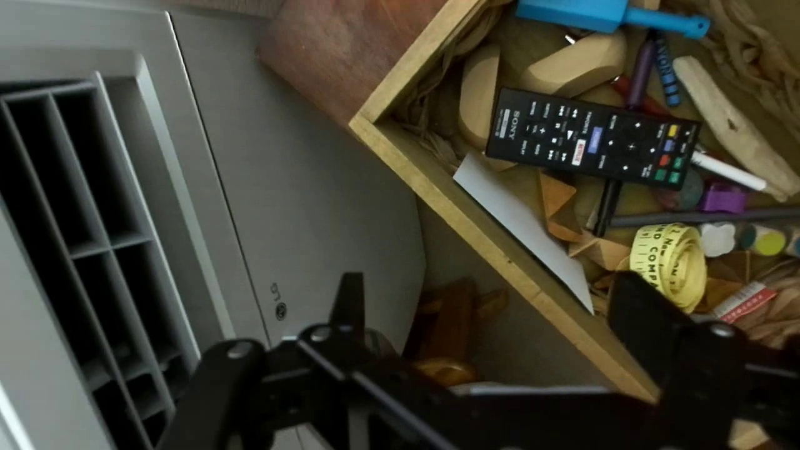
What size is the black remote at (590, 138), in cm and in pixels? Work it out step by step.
Actual size: about 12.4 cm
Edge pixels: (492, 121), (690, 156)
Size in pixels = sqrt((690 - 492)^2 + (156 - 121)^2) = 201 px
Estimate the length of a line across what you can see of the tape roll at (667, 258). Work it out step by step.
Actual size: about 5.9 cm
Edge pixels: (639, 230), (706, 283)
Size in pixels = sqrt((706 - 639)^2 + (283 - 230)^2) = 85 px
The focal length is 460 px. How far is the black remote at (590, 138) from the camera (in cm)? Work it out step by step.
Distance = focal length * actual size / size in pixels = 460 * 12.4 / 201 = 28.4 cm
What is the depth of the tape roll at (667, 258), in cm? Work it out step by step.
Distance = focal length * actual size / size in pixels = 460 * 5.9 / 85 = 31.9 cm
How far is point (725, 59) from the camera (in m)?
0.29
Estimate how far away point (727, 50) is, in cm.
28.2
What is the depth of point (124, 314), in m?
0.27
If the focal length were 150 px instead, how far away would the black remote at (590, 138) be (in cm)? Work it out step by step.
Distance = focal length * actual size / size in pixels = 150 * 12.4 / 201 = 9.3 cm
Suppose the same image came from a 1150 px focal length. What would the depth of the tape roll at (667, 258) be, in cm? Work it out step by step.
Distance = focal length * actual size / size in pixels = 1150 * 5.9 / 85 = 79.8 cm
